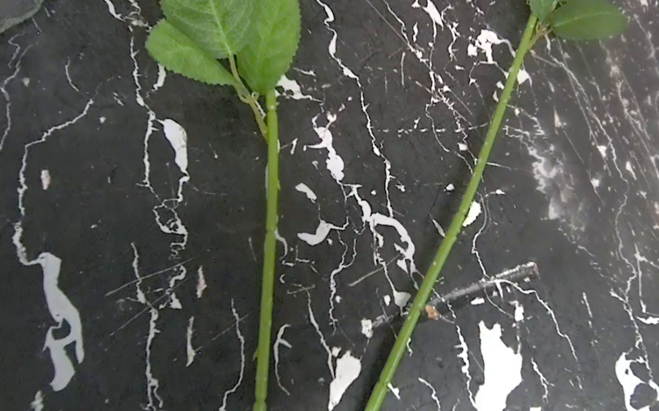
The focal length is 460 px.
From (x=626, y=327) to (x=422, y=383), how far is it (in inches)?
4.62

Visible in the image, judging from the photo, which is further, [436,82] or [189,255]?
[436,82]

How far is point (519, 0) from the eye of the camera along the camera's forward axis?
0.28 meters

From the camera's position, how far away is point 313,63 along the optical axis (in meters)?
0.25

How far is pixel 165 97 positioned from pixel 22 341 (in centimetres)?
11.3

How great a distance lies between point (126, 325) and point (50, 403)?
0.04 m

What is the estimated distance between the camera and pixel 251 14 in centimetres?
22.3

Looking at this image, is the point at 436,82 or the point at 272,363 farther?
the point at 436,82

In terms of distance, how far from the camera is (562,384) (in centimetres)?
20.9

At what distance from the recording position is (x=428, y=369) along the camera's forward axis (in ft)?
0.69

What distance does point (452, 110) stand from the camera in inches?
9.84

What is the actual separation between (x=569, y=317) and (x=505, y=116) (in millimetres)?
111

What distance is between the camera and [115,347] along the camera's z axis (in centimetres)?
20.5

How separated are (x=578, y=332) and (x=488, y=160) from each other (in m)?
0.10

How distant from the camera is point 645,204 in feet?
0.79

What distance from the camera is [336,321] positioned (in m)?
0.21

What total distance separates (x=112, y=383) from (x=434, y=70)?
20.9cm

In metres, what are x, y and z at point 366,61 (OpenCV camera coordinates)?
(0.022, -0.075, 0.255)

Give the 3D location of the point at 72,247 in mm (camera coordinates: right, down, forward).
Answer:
(-105, 17, 216)

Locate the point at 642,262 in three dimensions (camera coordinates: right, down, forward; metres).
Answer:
(0.178, 0.030, 0.231)

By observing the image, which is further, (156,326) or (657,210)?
(657,210)
